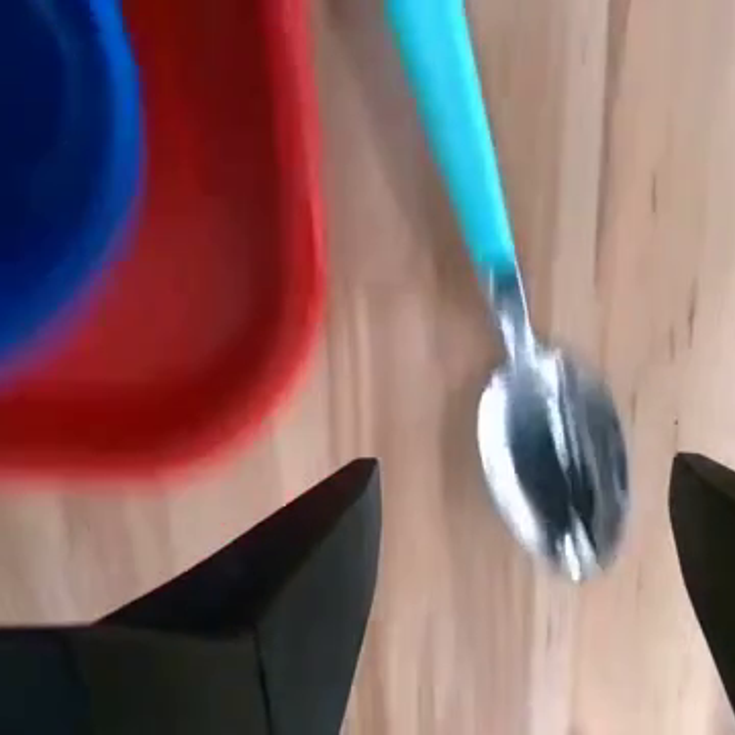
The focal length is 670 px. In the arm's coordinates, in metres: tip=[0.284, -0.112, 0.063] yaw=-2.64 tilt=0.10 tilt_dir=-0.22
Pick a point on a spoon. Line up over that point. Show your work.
Spoon: pixel (552, 446)
Where the gripper would land: (518, 362)
Offset right in the picture ≈ 0.010 m
Offset up in the picture ≈ -0.024 m
Picture right, in the arm's axes = (cos(yaw), sin(yaw)) = (cos(-2.64), sin(-2.64)) = (-0.877, -0.481)
Picture up, in the arm's axes = (-sin(yaw), cos(yaw)) = (0.481, -0.877)
Move = offset right * picture right + offset up * picture up = 0.010 * (-0.877, -0.481) + (-0.024) * (0.481, -0.877) = (-0.020, 0.016) m
New position = tip + move = (0.284, -0.112) + (-0.020, 0.016) = (0.264, -0.096) m
Distance to move = sqrt((-0.020)^2 + 0.016^2) = 0.026 m
Lined up before moving (within 0.02 m)? 0.026 >= 0.02, so no
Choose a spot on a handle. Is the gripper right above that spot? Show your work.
Handle: pixel (429, 43)
Where the gripper would land: (518, 362)
Offset right in the picture ≈ -0.021 m
Offset up in the picture ≈ 0.076 m
Picture right, in the arm's axes = (cos(yaw), sin(yaw)) = (cos(-2.64), sin(-2.64)) = (-0.877, -0.481)
Picture up, in the arm's axes = (-sin(yaw), cos(yaw)) = (0.481, -0.877)
Move = offset right * picture right + offset up * picture up = -0.021 * (-0.877, -0.481) + 0.076 * (0.481, -0.877) = (0.055, -0.057) m
New position = tip + move = (0.284, -0.112) + (0.055, -0.057) = (0.339, -0.169) m
Distance to move = sqrt(0.055^2 + (-0.057)^2) = 0.079 m
Lined up (within 0.02 m)? 0.079 >= 0.02, so no
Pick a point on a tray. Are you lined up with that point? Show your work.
Tray: pixel (156, 384)
Where the gripper would land: (518, 362)
Offset right in the picture ≈ -0.099 m
Offset up in the picture ≈ -0.008 m
Picture right, in the arm's axes = (cos(yaw), sin(yaw)) = (cos(-2.64), sin(-2.64)) = (-0.877, -0.481)
Picture up, in the arm's axes = (-sin(yaw), cos(yaw)) = (0.481, -0.877)
Move = offset right * picture right + offset up * picture up = -0.099 * (-0.877, -0.481) + (-0.008) * (0.481, -0.877) = (0.083, 0.055) m
New position = tip + move = (0.284, -0.112) + (0.083, 0.055) = (0.367, -0.057) m
Distance to move = sqrt(0.083^2 + 0.055^2) = 0.100 m
Lined up (within 0.02 m)? 0.100 >= 0.02, so no
